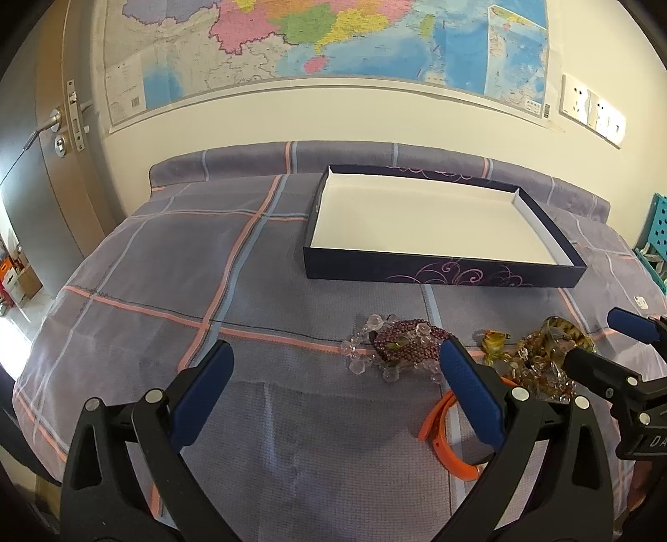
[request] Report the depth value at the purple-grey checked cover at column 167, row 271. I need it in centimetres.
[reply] Looks like 21.2 centimetres.
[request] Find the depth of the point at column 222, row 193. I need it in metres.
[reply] Depth: 0.326 metres.
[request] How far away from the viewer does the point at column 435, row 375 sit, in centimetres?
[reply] Looks like 14.5 centimetres.
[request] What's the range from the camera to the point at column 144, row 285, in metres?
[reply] About 0.197 metres from the camera.
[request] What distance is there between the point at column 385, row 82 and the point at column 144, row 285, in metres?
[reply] They're about 0.418 metres apart.
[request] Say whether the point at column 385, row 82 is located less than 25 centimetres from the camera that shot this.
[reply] no
